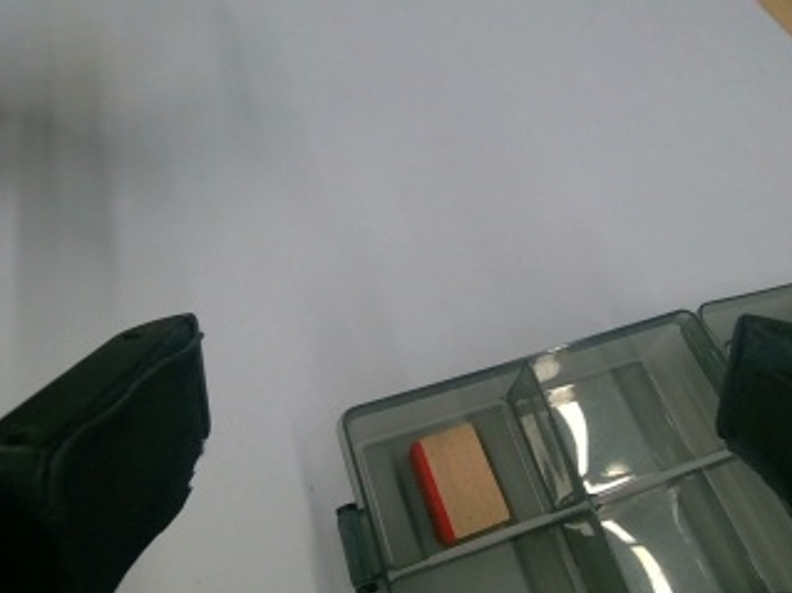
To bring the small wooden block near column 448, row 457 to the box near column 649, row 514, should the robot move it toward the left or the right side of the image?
right
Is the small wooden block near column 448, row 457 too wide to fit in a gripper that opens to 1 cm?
yep
